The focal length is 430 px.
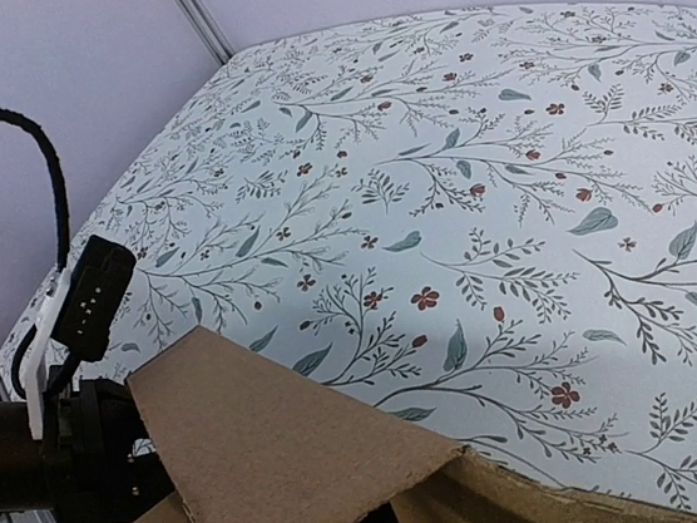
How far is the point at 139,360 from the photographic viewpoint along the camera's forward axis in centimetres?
33.9

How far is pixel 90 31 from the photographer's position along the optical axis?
554 millimetres

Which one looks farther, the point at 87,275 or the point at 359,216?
the point at 359,216

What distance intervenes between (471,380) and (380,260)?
111 millimetres

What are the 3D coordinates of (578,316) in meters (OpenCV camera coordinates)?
(0.128, 0.031, 0.214)

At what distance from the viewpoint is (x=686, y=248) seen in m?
0.202

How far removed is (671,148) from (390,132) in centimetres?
24.5

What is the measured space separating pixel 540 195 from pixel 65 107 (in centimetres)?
68.4

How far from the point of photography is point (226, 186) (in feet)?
1.460

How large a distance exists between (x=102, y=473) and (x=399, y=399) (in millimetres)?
159

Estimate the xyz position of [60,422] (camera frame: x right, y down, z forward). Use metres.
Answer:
(-0.128, 0.073, 0.152)

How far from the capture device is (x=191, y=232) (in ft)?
1.376

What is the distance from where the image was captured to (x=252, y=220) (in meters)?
0.388

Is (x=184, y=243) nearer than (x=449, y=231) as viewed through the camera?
No

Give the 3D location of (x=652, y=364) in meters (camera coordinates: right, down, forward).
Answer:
(0.158, 0.055, 0.180)

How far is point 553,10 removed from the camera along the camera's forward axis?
40.7 cm

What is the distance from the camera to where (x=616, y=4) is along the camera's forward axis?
37.0 cm

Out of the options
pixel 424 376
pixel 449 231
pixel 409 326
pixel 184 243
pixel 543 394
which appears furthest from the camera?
pixel 184 243

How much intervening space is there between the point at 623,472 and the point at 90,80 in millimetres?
807

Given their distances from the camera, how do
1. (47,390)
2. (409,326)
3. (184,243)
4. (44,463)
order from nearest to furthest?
(44,463) < (47,390) < (409,326) < (184,243)

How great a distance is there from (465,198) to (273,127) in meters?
0.276

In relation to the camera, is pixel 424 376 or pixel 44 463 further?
pixel 424 376

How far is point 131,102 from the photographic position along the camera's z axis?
0.650 metres
